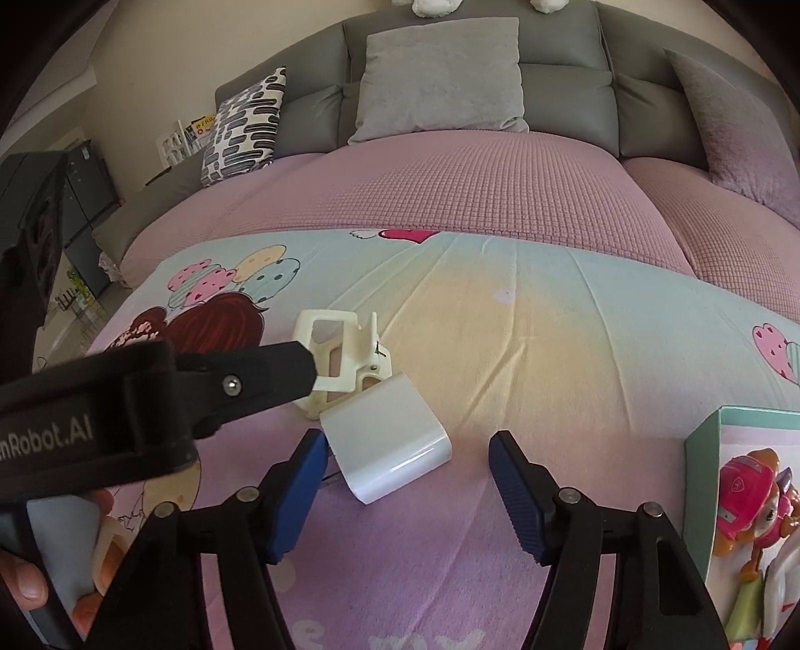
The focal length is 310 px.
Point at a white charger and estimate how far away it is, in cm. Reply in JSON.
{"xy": [387, 438], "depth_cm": 11.4}
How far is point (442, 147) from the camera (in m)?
0.43
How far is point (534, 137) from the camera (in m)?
0.45
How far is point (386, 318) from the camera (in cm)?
18.5
